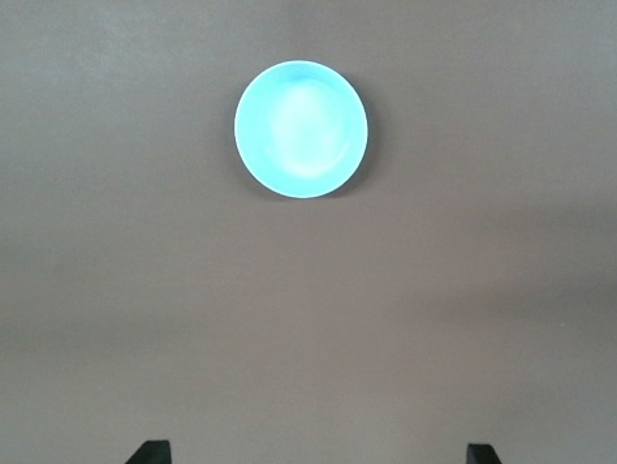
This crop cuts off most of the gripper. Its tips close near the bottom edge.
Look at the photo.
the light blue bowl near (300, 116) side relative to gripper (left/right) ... left
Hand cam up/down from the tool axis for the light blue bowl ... up
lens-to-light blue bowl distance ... 49.3 centimeters
